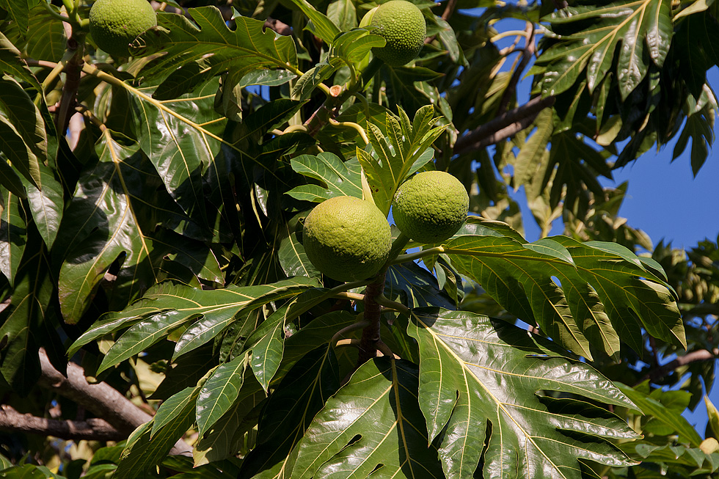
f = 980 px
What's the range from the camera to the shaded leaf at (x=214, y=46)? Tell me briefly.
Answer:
About 1.79m.
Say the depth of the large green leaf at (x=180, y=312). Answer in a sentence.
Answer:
It's 1.53m away.
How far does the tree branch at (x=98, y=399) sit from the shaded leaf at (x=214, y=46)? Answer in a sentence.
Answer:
I'd say 0.86m.
